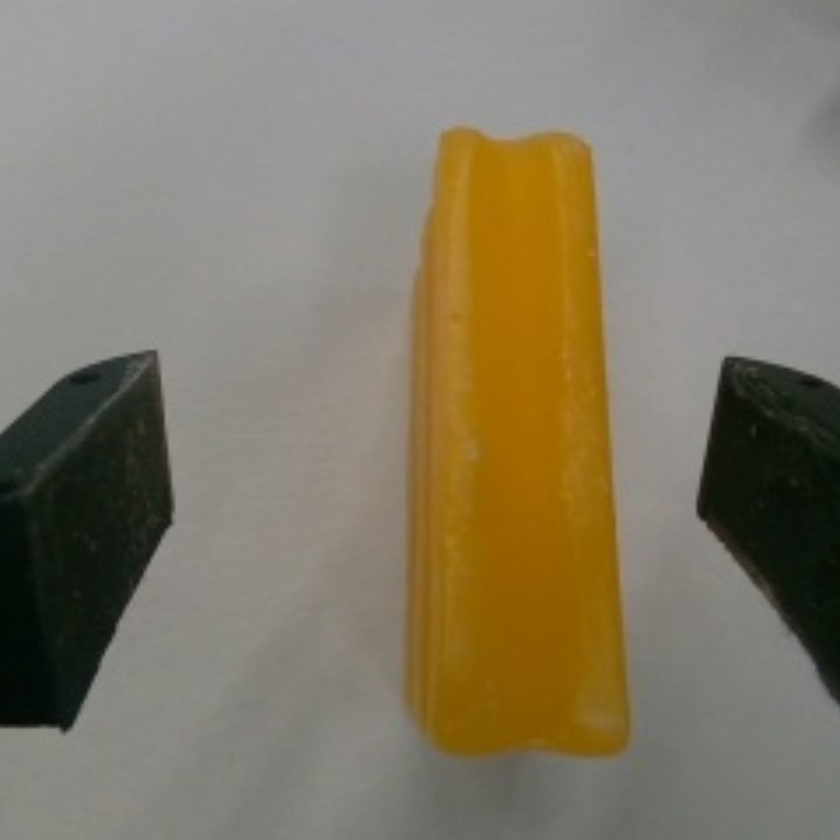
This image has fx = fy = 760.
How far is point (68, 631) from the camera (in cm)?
7.8
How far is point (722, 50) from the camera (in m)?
0.231
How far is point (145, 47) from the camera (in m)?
0.221
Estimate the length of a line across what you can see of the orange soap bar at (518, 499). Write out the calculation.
Real size ≈ 10.5 cm
Endpoints: (518, 141), (518, 747)
Apparent size = 747 - 141 = 606 px
